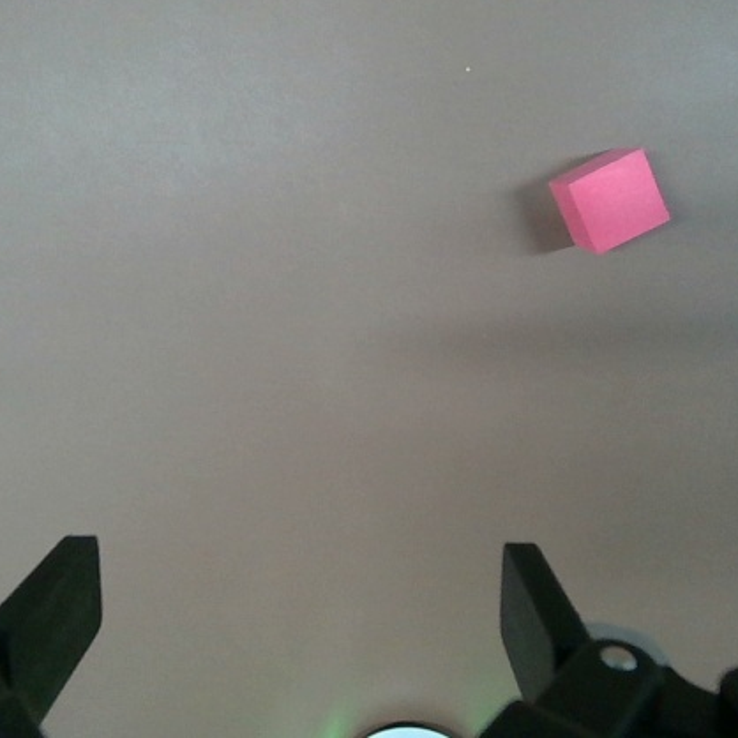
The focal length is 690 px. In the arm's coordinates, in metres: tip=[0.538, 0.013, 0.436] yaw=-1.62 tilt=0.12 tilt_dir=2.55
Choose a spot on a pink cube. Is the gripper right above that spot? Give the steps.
Pink cube: at (611, 203)
Going straight down, the gripper lands at: (364, 296)
Error right in the picture ≈ 0.187 m
Error up in the picture ≈ 0.077 m
Picture right, in the arm's axes = (cos(yaw), sin(yaw)) = (cos(-1.62), sin(-1.62)) = (-0.049, -0.999)
Picture up, in the arm's axes = (-sin(yaw), cos(yaw)) = (0.999, -0.049)
Move = error right × picture right + error up × picture up = 0.187 × (-0.049, -0.999) + 0.077 × (0.999, -0.049) = (0.068, -0.191) m
Target = tip + move = (0.538, 0.013) + (0.068, -0.191) = (0.606, -0.178) m
Length of the move = √(0.068² + (-0.191)²) = 0.203 m
Lined up (within 0.02 m)? 0.203 ≥ 0.02, so no
